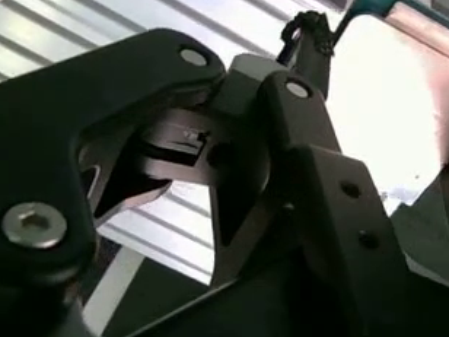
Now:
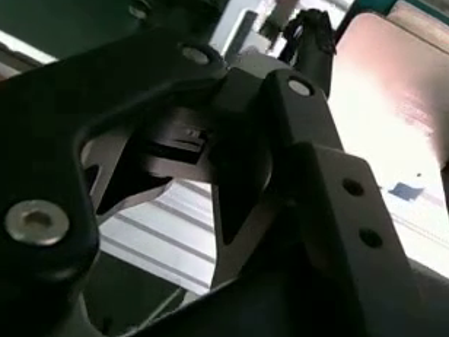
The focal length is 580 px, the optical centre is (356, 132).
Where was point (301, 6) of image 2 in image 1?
out of view
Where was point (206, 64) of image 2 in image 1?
on the gripper
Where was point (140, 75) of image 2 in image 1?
on the gripper
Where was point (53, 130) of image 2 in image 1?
on the gripper
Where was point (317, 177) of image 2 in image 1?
on the gripper
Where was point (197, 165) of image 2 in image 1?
on the gripper
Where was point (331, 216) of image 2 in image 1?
on the gripper
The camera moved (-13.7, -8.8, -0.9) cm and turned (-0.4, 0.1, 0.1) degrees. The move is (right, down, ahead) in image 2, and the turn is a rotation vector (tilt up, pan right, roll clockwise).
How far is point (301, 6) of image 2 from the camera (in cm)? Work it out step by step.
In image 1: out of view, so can't triangulate
Depth by eye ≈ 46.1 cm
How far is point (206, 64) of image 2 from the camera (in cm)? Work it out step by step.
In image 1: it moves with the camera, so can't triangulate
Depth by eye ≈ 10.6 cm
